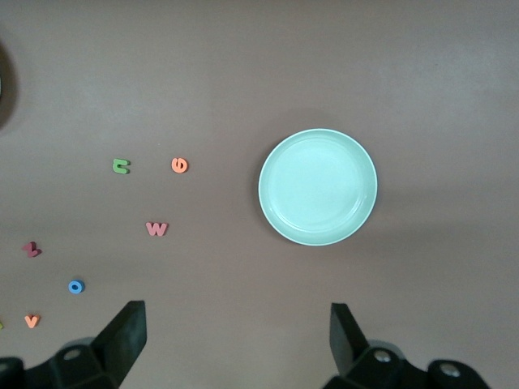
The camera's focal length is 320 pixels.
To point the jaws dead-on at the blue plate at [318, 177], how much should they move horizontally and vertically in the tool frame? Right by 11.1 centimeters and up by 4.7 centimeters
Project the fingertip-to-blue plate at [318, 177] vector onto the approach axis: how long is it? Approx. 38.1 centimeters
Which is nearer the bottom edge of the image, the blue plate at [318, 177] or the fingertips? The fingertips
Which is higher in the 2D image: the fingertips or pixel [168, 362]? The fingertips
